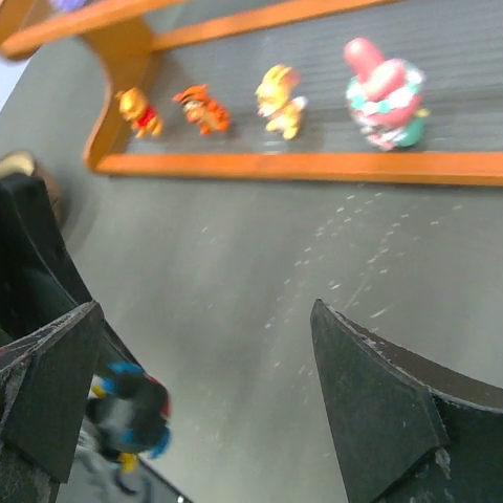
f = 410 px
Q: Check the distance from my fingertips to the tan bowl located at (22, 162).
[A] 19.7 centimeters [B] 41.8 centimeters [C] 28.7 centimeters [D] 13.6 centimeters
A: [B]
Q: Check the distance from my fingertips to the pink-red toy.
[A] 17.7 centimeters [B] 9.8 centimeters
A: [A]
